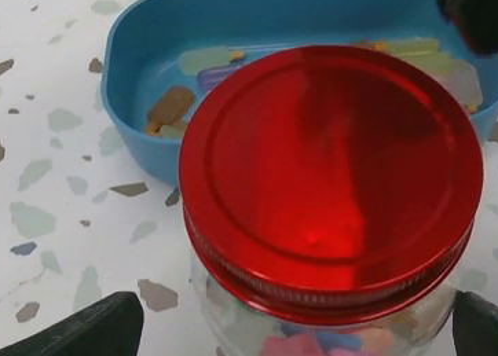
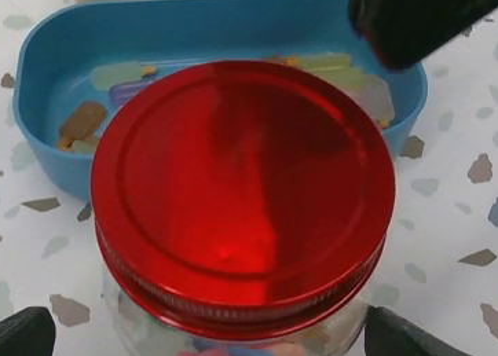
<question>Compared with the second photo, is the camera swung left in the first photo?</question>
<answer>Yes.</answer>
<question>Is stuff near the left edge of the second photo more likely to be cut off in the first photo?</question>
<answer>No.</answer>
